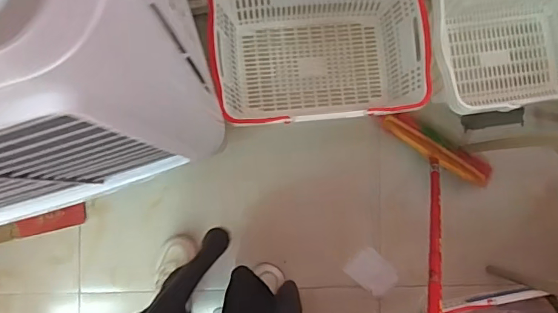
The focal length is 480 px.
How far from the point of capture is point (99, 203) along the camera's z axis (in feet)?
3.98

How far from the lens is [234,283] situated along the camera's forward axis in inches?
42.72

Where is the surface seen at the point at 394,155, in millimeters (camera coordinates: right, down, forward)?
(295, -1, 1201)

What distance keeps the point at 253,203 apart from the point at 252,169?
0.09 m

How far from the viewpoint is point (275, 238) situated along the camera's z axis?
124.0 centimetres

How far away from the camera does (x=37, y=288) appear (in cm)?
122.5

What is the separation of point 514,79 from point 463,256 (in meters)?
0.47

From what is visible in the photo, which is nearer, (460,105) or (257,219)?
(460,105)

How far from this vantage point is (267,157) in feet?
4.03

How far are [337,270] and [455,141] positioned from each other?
1.510 ft

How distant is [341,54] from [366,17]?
0.364 feet

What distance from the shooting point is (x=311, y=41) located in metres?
1.24

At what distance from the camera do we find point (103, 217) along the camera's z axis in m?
1.21

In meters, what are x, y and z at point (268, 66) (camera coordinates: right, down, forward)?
(-0.023, -0.226, 1.232)

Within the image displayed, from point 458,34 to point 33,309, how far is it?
127.5 centimetres

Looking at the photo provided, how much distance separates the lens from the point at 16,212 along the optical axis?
30.60 inches

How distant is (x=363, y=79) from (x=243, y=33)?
1.068 ft

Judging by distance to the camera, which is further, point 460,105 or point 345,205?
point 345,205

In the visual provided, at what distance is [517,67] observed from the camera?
1206mm

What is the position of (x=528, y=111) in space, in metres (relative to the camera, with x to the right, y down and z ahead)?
(0.678, -0.122, 1.266)
